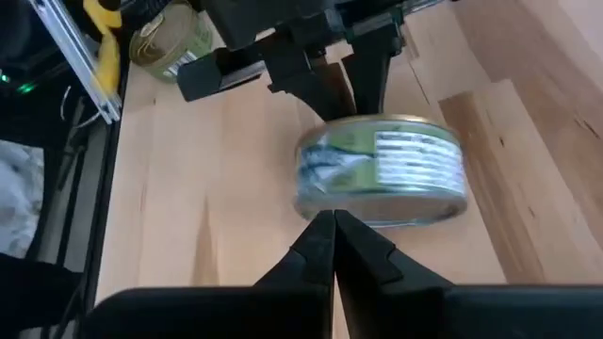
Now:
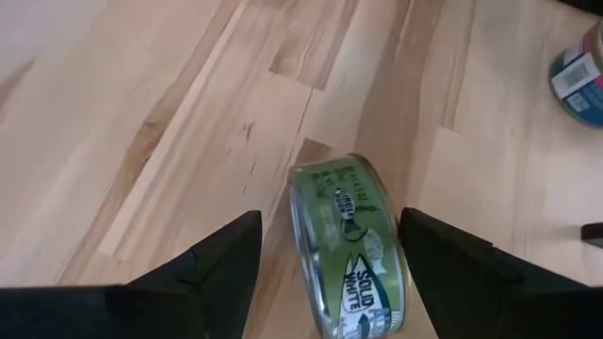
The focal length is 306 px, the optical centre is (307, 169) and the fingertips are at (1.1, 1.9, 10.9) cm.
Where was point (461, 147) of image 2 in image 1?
out of view
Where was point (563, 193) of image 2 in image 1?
out of view
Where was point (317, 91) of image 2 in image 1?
[416, 61]
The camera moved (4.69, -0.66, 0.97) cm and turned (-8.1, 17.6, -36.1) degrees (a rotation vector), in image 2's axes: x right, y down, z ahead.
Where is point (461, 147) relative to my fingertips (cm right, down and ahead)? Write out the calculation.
In image 1: out of view, so can't triangulate
Depth by eye ≈ 22.5 cm
Right of the camera = (x - centre x) * depth / focal length = (461 - 307) * 22.5 / 306 = 11.3 cm
Down from the camera = (y - centre y) * depth / focal length = (147 - 169) * 22.5 / 306 = -1.6 cm
Offset = (right, down, depth) - fingertips = (11.3, -1.6, 22.5) - (1.1, 1.9, 10.9) = (10.2, -3.5, 11.6) cm
Between the fingers? no
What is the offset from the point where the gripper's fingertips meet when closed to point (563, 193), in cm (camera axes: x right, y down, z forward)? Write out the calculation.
In image 1: out of view, so can't triangulate
Depth by eye ≈ 22.2 cm
Right of the camera ≈ 18.9 cm
Down from the camera ≈ 1.8 cm
Offset = (right, down, depth) - fingertips = (18.9, 1.8, 22.2) - (1.1, 1.9, 10.9) = (17.8, -0.1, 11.3) cm
Between the fingers? no
